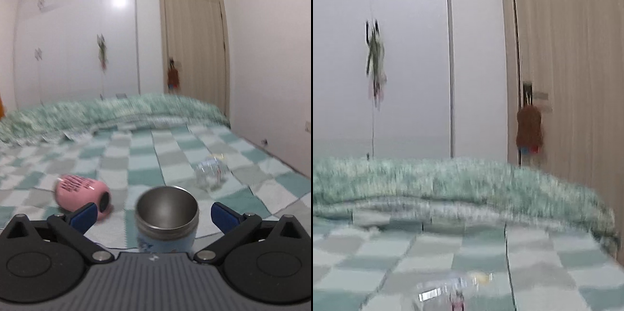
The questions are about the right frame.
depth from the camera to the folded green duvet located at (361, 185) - 1.1m
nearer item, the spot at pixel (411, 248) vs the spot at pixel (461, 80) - The spot at pixel (411, 248)
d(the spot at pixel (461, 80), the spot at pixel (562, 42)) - 0.6m
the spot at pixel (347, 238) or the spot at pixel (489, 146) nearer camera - The spot at pixel (347, 238)
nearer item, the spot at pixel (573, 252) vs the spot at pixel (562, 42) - The spot at pixel (573, 252)
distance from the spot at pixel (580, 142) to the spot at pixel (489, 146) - 0.5m
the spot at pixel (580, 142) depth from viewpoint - 2.3m
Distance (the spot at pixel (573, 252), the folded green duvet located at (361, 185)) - 0.6m
